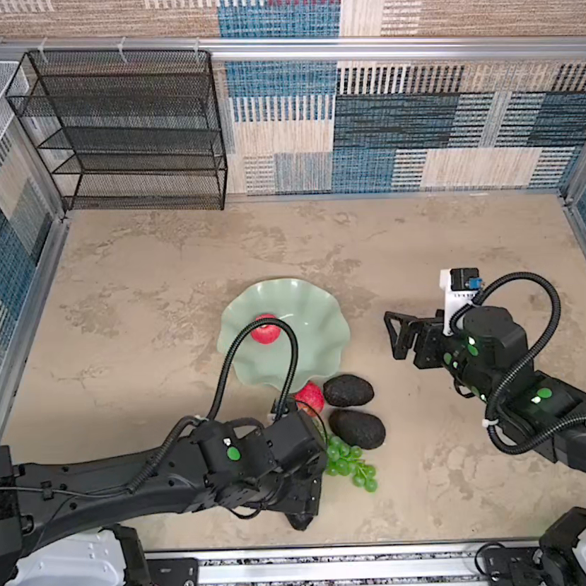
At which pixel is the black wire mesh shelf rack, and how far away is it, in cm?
(124, 129), 112.7 cm
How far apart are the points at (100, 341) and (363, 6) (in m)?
0.778
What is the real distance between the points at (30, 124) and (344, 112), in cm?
64.4
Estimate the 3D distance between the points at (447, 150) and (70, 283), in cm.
85.7
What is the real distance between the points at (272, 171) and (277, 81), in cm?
23.1
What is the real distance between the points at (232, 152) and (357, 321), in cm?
45.7
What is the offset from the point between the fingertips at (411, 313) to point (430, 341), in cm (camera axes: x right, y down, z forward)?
0.3, 2.5, -10.4
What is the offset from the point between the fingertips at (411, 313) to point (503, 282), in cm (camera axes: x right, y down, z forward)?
9.0, -5.7, -13.6
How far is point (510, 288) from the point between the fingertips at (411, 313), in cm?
17.4
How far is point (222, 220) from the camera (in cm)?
119.4
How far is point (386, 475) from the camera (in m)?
0.842
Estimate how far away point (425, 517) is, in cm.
81.0
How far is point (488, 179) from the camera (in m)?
1.250
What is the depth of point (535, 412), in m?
0.591
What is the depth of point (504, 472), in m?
0.849
